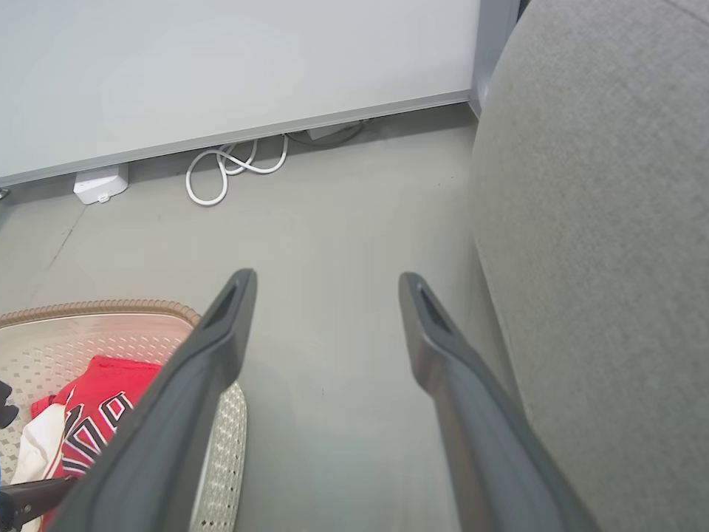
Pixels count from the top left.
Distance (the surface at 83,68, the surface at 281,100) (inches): 12
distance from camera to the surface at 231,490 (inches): 12
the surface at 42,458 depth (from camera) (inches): 14
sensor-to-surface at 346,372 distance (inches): 16
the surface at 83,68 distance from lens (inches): 19
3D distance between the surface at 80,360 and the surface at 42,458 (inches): 4
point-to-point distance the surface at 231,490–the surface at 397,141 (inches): 23
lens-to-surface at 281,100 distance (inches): 22
